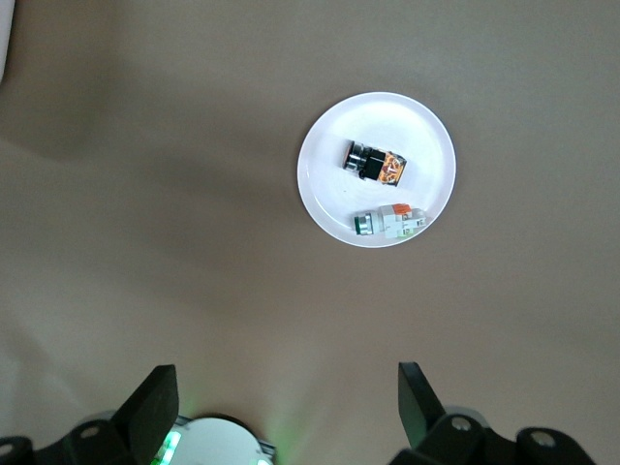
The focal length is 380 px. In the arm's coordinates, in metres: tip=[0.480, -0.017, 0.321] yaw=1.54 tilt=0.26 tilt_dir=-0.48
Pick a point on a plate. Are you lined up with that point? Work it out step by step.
Plate: pixel (394, 123)
Going straight down, the gripper lands at: (329, 194)
Gap right in the picture ≈ 0.074 m
Gap up in the picture ≈ 0.083 m
Picture right, in the arm's axes = (cos(yaw), sin(yaw)) = (cos(1.54), sin(1.54)) = (0.031, 1.000)
Picture up, in the arm's axes = (-sin(yaw), cos(yaw)) = (-1.000, 0.031)
Move = gap right × picture right + gap up × picture up = 0.074 × (0.031, 1.000) + 0.083 × (-1.000, 0.031) = (-0.081, 0.077) m
Goal = tip + move = (0.480, -0.017) + (-0.081, 0.077) = (0.399, 0.060) m
Distance to move = √((-0.081)² + 0.077²) = 0.112 m
Lined up (within 0.02 m)? 0.112 ≥ 0.02, so no
